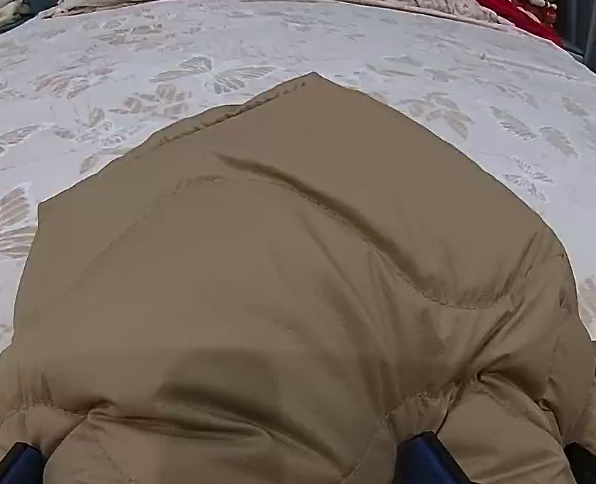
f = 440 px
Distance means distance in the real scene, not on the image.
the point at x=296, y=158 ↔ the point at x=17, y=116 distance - 44 centimetres
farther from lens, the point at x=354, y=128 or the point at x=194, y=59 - the point at x=194, y=59
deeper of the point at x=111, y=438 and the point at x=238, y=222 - the point at x=238, y=222
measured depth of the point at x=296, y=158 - 12 centimetres
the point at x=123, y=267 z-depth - 10 centimetres
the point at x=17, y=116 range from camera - 41 centimetres
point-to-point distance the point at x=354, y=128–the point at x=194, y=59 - 48 centimetres
